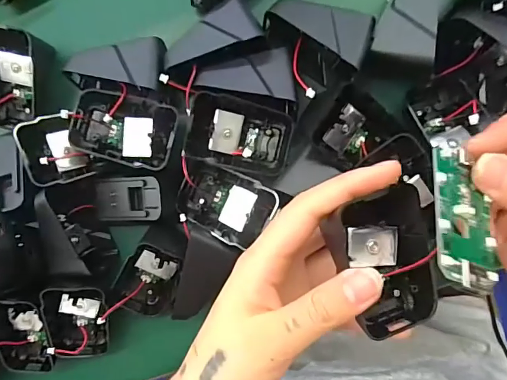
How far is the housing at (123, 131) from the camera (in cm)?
27.9
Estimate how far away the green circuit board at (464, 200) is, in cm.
17.7
